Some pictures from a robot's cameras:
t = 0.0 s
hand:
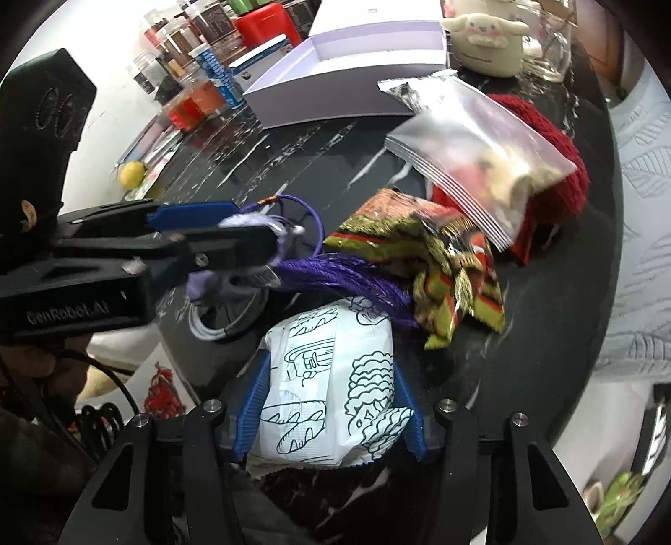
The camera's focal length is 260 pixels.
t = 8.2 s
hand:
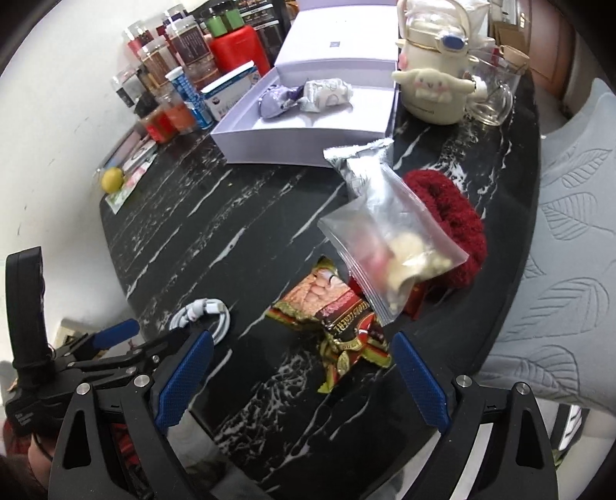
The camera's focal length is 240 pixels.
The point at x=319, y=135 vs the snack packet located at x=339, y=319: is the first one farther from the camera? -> Yes.
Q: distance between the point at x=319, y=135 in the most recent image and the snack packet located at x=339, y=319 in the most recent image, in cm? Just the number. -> 18.4
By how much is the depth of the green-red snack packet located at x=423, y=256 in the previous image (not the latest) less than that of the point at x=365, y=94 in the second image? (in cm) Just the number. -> 21.3
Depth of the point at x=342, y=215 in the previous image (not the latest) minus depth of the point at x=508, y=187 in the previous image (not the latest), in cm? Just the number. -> 8.9
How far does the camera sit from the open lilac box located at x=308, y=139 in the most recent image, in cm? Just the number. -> 22.9
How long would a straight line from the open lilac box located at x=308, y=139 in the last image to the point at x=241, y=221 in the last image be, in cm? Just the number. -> 11.8
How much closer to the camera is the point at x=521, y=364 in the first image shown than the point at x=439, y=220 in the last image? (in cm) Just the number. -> 4.5
